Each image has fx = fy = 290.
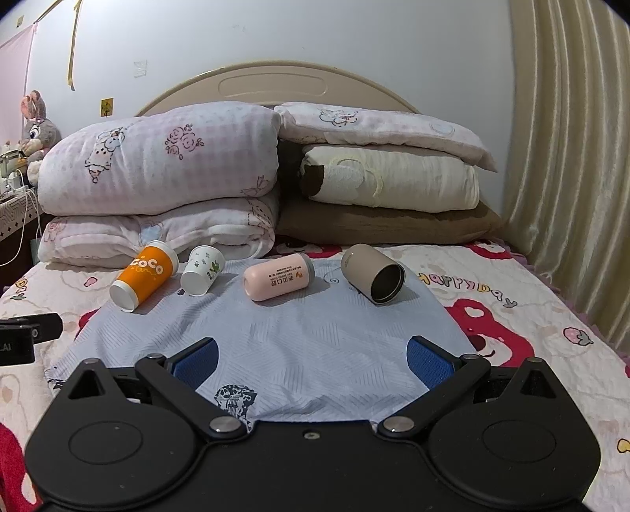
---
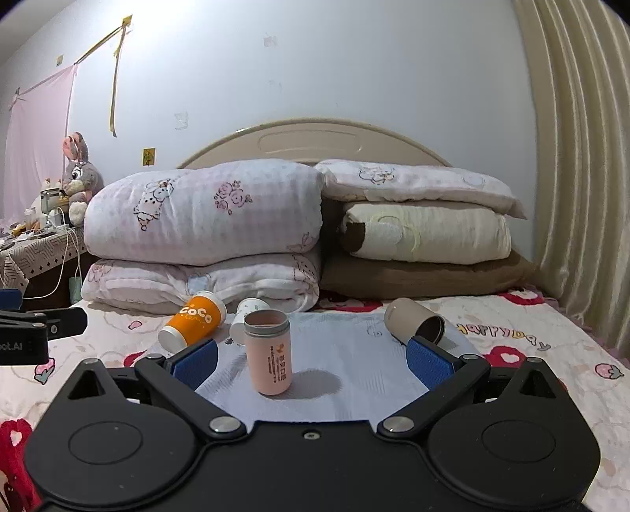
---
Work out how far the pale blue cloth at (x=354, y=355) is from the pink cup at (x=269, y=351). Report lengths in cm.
It comes to 17.9cm.
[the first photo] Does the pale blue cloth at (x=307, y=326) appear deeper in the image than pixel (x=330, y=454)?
yes
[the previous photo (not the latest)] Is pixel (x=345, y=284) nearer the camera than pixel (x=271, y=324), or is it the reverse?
Pixel (x=271, y=324), I think.
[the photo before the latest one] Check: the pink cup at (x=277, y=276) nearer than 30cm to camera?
no
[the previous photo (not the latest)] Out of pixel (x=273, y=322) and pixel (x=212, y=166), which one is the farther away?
Pixel (x=212, y=166) is the farther one.
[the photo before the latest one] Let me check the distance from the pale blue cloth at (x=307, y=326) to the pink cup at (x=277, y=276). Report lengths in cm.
Straight line: 9.8cm.
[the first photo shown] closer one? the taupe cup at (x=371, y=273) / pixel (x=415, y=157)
That would be the taupe cup at (x=371, y=273).
